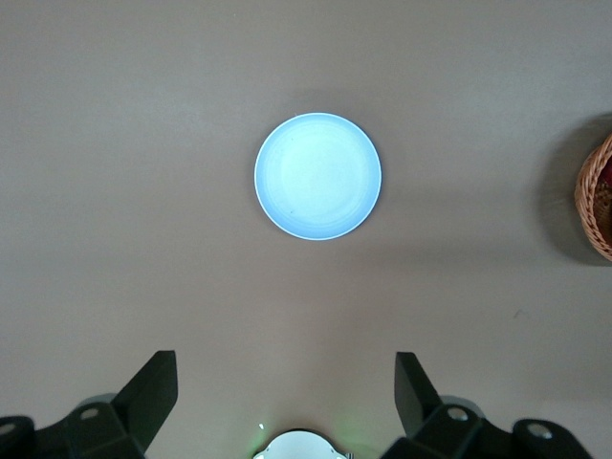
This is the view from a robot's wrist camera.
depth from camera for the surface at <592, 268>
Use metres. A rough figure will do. about 0.62 metres
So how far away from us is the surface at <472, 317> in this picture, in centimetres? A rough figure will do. about 65 centimetres
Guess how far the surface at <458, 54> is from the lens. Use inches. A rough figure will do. about 22 inches
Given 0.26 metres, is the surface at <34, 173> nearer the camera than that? no
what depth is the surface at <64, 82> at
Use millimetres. about 587 millimetres
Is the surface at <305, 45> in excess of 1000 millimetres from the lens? no
